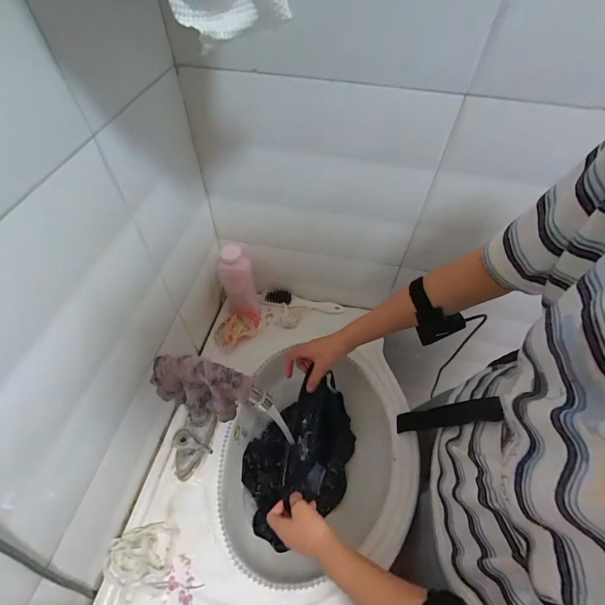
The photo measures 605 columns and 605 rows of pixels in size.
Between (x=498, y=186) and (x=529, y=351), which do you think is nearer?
(x=529, y=351)

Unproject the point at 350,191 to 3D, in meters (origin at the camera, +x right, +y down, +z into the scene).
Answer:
(0.077, -0.179, 0.539)

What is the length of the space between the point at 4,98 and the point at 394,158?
467 mm

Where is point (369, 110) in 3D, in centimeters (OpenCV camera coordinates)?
(8.8, -25.1, 43.8)

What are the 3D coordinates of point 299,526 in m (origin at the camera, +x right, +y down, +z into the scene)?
(-0.005, 0.306, 0.459)

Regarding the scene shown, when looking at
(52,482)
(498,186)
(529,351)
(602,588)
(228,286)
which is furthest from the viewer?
(228,286)

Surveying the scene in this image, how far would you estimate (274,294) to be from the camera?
2.532 ft

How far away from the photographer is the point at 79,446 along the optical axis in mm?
439

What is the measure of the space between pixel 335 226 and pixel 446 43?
0.301m

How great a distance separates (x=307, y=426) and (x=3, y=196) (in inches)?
22.27

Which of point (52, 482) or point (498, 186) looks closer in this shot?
point (52, 482)

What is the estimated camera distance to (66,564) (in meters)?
0.471

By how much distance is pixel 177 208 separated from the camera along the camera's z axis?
1.689ft

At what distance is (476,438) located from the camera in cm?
41.2

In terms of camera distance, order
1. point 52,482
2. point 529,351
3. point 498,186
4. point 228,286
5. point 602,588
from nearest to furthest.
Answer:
point 602,588 < point 529,351 < point 52,482 < point 498,186 < point 228,286

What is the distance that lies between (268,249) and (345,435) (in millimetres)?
406

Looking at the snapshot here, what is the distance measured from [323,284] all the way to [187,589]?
1.829ft

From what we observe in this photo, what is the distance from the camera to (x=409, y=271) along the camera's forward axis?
652 mm

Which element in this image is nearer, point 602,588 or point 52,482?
point 602,588

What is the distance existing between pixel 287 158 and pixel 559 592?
55.2 cm

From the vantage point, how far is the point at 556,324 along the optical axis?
29.7cm

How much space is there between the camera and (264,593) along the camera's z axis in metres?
0.469

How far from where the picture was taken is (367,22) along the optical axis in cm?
33.9
